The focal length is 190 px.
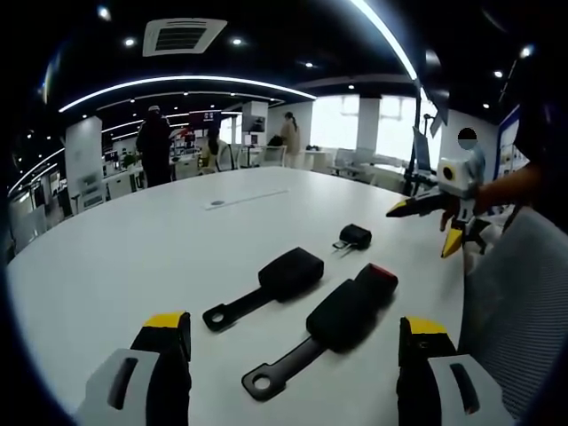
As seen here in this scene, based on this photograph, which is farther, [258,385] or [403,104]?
[403,104]

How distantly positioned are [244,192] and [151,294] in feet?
1.526

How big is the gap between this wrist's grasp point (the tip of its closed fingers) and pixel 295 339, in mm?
70

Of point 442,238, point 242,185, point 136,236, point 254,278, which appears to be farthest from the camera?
point 242,185

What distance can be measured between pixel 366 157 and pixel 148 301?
13.431 feet

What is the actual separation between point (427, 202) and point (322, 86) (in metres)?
5.157

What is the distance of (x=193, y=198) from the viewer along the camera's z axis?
21.57 inches

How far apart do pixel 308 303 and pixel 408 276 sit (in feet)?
0.548

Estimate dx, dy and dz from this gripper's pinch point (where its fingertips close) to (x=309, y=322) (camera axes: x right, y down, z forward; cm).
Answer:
(1.3, 3.2, 4.8)

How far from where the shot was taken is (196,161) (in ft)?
7.050

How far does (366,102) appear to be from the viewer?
358.0 centimetres

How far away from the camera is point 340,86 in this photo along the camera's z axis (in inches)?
145.51

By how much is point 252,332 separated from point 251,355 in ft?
0.090

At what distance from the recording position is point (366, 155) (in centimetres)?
353.9

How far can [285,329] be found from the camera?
17.3 cm

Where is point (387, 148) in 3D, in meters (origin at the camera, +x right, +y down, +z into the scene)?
(2.157, -1.781, 3.587)

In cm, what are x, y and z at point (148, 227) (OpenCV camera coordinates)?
(-34.2, 0.0, 35.6)

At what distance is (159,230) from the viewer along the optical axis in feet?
1.139

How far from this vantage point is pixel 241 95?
444.7 centimetres

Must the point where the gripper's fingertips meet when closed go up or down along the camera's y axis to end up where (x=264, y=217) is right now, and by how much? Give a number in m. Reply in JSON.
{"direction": "up", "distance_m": 0.080}

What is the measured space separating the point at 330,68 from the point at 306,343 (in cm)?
487.0

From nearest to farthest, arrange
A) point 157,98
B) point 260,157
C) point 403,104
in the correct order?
point 260,157
point 403,104
point 157,98

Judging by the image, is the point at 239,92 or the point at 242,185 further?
the point at 239,92

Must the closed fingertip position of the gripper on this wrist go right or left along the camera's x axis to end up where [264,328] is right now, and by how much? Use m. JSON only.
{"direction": "left", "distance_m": 0.031}

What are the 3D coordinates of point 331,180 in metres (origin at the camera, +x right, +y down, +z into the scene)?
(0.179, -0.211, 0.816)

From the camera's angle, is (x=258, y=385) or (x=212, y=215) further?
(x=212, y=215)

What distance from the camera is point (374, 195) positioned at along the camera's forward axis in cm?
64.4
